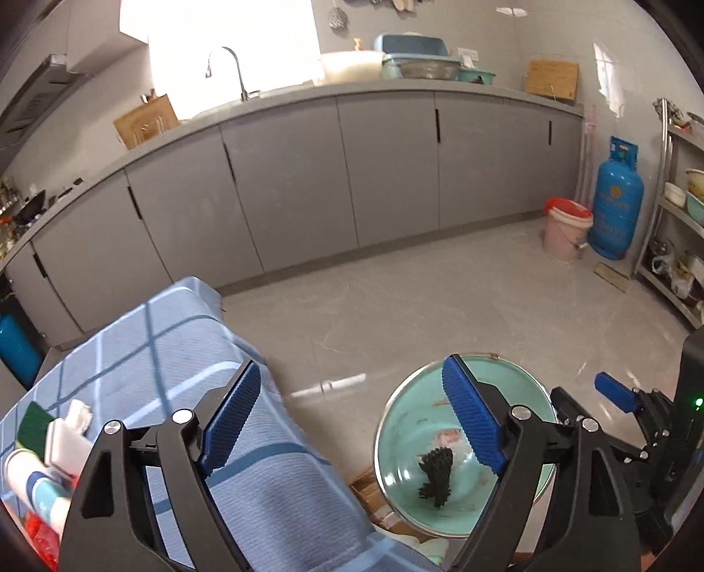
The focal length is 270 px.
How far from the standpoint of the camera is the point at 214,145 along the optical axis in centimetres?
78.4

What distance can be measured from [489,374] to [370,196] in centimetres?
90.5

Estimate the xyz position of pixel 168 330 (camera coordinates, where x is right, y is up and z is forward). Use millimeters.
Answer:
(-227, -53, 285)

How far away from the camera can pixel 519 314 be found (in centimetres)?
85.3

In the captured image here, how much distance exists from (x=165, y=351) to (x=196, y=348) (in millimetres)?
47

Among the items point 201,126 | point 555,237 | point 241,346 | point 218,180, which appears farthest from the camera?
point 555,237

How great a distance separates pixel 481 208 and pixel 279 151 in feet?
3.28

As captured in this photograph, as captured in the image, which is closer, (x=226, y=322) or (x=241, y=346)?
(x=241, y=346)

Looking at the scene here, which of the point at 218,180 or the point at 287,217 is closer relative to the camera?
the point at 218,180

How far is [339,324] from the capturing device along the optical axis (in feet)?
3.16

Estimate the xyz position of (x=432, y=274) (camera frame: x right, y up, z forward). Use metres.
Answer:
(0.350, 0.058, 1.103)

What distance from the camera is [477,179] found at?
3.700ft

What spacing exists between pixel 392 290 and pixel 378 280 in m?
0.09

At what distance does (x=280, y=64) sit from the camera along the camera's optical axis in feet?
3.44

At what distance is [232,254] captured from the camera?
1050 millimetres

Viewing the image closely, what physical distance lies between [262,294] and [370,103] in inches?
35.64

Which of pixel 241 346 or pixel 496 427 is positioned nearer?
pixel 496 427

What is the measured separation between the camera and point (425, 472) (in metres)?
0.32

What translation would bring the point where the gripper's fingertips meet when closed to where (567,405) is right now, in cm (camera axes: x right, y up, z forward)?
(16.7, -5.4, 1.2)

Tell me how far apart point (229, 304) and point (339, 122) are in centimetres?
88.2

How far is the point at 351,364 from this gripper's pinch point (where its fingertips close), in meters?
0.72

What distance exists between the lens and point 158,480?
5.41 inches

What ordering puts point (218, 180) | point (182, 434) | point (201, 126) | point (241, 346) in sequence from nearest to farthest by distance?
1. point (182, 434)
2. point (241, 346)
3. point (201, 126)
4. point (218, 180)

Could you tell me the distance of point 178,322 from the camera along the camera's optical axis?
296mm

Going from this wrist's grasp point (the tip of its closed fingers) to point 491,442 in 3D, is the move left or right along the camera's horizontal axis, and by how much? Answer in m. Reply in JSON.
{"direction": "right", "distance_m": 0.045}

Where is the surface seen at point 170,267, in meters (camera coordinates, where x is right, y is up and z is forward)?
(-0.774, 0.092, 0.990)

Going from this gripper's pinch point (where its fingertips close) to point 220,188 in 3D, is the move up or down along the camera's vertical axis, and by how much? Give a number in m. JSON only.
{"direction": "up", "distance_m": 0.406}
